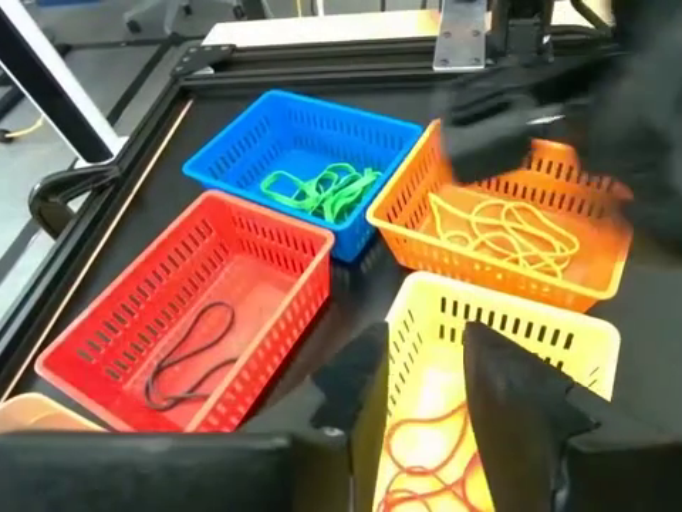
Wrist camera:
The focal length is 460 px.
<question>Is the yellow basket at pixel (419, 414) or is point (81, 214) the farther one from the camera? Tell me briefly.</question>
<answer>Point (81, 214), I'd say.</answer>
<question>Is point (327, 147) or is point (360, 71) the farther one from the camera? Tell me briefly.</question>
<answer>Point (360, 71), I'd say.</answer>
<question>Is point (19, 209) or is point (391, 390) the farther one from the camera? Tell me briefly.</question>
<answer>Point (19, 209), I'd say.</answer>
<question>What is the true 3D distance from the yellow basket at pixel (419, 414) to point (327, 147)? Tell me briefly.</question>
<answer>Somewhere around 24 cm.</answer>
